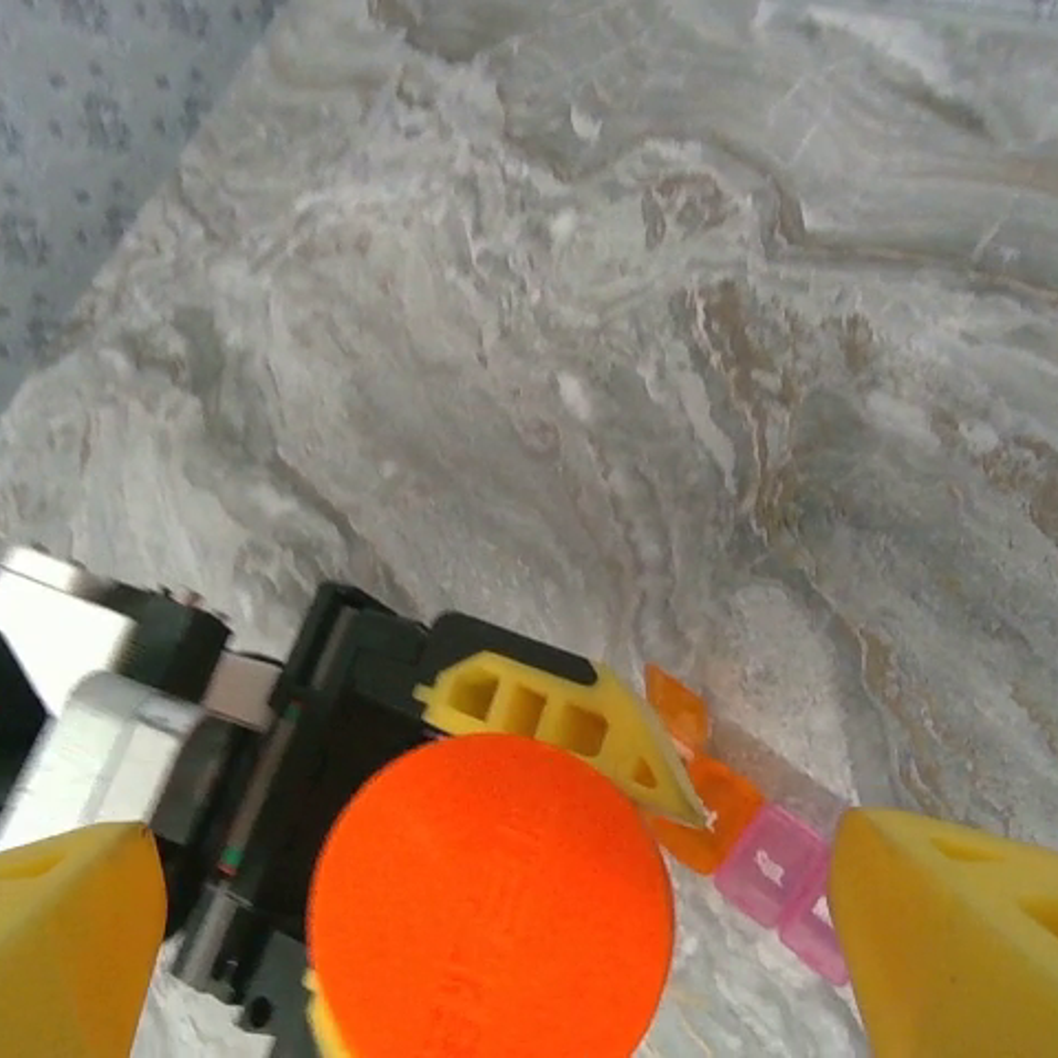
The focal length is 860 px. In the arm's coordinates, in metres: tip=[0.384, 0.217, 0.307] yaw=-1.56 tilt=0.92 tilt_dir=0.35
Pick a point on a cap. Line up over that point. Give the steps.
Cap: at (490, 893)
Where the gripper would land: (577, 862)
Error right in the picture: about -0.012 m
Error up in the picture: about -0.003 m
Picture right, in the arm's axes = (cos(yaw), sin(yaw)) = (cos(-1.56), sin(-1.56)) = (0.011, -1.000)
Picture up, in the arm's axes = (-sin(yaw), cos(yaw)) = (1.000, 0.011)
Move = error right * picture right + error up * picture up = -0.012 * (0.011, -1.000) + (-0.003) * (1.000, 0.011) = (-0.003, 0.012) m
New position = tip + move = (0.384, 0.217) + (-0.003, 0.012) = (0.381, 0.229) m
Distance to move = sqrt((-0.003)^2 + 0.012^2) = 0.012 m
Lined up before the move (within 0.02 m)? 0.012 < 0.02, so yes
